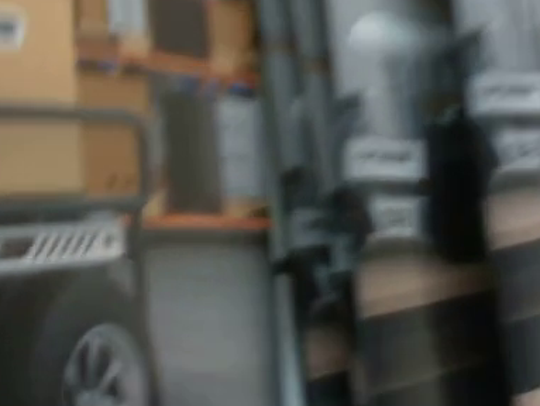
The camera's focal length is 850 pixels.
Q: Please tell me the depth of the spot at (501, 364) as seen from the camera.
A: 13.7 centimetres
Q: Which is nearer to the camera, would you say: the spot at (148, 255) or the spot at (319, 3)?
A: the spot at (148, 255)
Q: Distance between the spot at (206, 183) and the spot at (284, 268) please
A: 1.9 centimetres
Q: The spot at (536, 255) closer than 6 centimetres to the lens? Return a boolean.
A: false
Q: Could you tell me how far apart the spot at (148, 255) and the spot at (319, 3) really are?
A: 5.4 centimetres
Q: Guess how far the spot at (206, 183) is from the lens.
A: 12.7 centimetres
